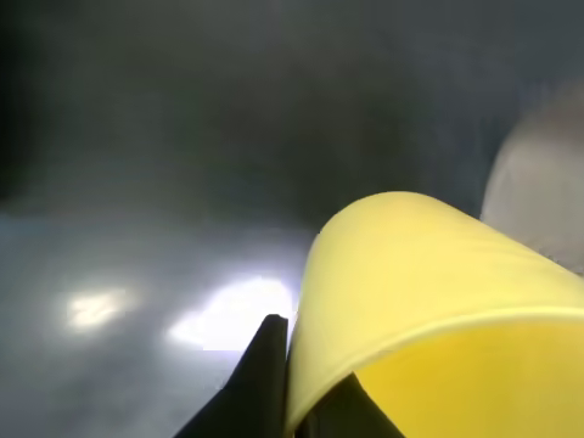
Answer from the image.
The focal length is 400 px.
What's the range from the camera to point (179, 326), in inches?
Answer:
Around 8 inches.
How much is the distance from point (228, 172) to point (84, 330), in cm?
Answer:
About 12 centimetres.
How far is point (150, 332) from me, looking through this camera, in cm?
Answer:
Somewhere near 21 centimetres.
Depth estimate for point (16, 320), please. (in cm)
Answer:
20 centimetres from the camera.
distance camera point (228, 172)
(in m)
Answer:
About 0.21 metres.
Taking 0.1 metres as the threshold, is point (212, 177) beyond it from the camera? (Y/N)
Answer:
Y
